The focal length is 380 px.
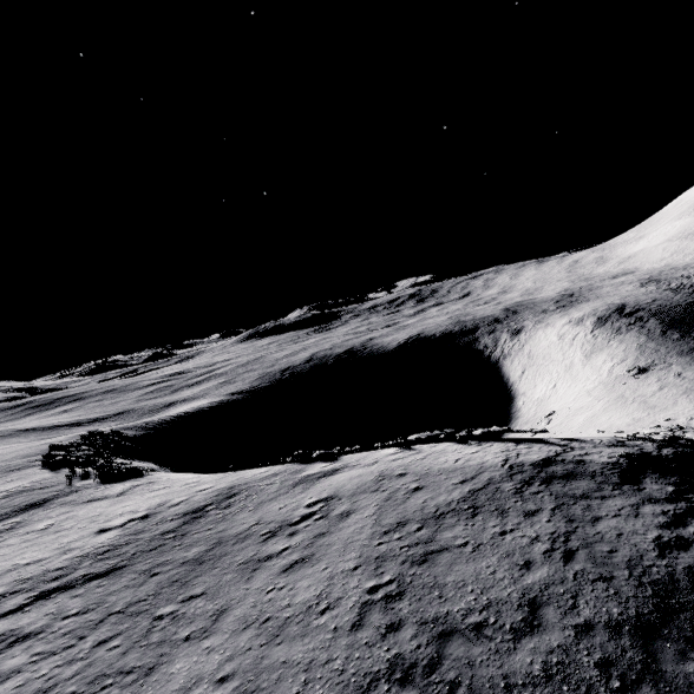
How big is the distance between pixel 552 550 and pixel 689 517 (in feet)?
15.6

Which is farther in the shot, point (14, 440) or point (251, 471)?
point (14, 440)

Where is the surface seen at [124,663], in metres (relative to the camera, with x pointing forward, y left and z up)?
(9.79, 5.65, -8.09)

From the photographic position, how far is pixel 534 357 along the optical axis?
76.6 metres

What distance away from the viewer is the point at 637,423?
42.0 metres

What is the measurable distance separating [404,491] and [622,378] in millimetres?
55721

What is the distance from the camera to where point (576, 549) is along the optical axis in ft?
33.8

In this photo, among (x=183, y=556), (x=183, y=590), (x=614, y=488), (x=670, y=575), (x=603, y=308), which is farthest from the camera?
(x=603, y=308)

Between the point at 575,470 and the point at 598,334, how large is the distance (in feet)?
211

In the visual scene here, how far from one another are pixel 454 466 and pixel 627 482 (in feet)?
20.5

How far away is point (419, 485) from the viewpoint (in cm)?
1534

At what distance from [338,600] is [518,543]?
17.8 feet

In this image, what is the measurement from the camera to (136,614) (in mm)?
11581

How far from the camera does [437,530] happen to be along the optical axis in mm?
12246

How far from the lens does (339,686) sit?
25.8 ft

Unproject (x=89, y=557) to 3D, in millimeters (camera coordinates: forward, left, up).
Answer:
(15828, 10578, -8691)

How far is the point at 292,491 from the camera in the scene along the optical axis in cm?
1744

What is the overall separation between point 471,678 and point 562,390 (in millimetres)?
65860

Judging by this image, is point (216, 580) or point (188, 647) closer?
point (188, 647)

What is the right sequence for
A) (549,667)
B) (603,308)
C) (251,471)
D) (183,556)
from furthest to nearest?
1. (603,308)
2. (251,471)
3. (183,556)
4. (549,667)

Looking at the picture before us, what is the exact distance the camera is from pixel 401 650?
8.36m

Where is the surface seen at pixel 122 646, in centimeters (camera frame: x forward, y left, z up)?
(1042, 608, -813)

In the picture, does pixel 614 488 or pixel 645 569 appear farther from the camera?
pixel 614 488
